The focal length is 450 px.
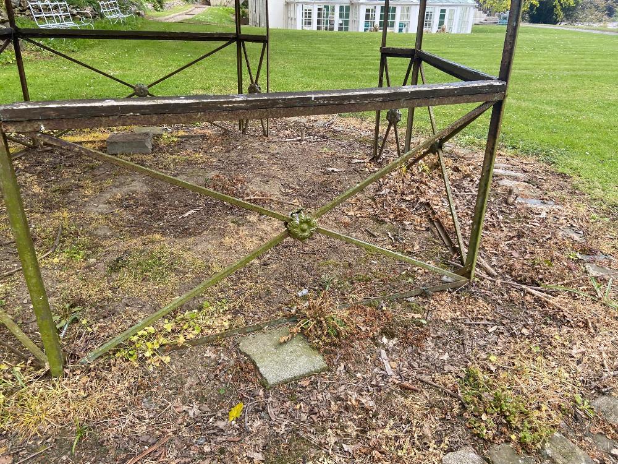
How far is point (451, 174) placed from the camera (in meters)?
5.84

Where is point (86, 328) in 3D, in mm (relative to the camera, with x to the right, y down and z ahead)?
(-1502, 652, 3051)

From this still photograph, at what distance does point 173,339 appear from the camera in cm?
300

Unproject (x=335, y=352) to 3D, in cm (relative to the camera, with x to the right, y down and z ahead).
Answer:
(17, 79, 296)

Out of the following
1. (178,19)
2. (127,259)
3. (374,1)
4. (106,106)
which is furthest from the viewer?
(374,1)

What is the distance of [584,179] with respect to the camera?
19.2ft

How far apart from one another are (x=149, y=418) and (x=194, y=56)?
13.4m

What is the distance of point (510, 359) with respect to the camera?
295cm

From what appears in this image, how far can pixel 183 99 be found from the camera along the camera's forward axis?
228cm

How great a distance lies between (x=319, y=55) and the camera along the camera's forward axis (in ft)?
50.7

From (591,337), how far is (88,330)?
136 inches

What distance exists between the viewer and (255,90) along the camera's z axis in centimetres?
627

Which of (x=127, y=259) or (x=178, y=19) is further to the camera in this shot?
(x=178, y=19)

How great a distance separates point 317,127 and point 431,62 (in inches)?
150

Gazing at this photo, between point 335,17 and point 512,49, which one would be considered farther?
point 335,17

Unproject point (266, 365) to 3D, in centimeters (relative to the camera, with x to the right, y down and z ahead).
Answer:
(-26, 83, 282)

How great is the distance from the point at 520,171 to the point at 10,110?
5846 mm

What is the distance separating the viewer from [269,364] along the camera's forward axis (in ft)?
9.25

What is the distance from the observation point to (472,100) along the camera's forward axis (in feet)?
9.68

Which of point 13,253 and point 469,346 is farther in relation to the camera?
point 13,253

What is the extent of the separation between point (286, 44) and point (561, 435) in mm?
17750

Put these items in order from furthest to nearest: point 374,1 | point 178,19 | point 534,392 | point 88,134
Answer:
point 374,1 > point 178,19 > point 88,134 > point 534,392

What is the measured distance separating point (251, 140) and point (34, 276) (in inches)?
197
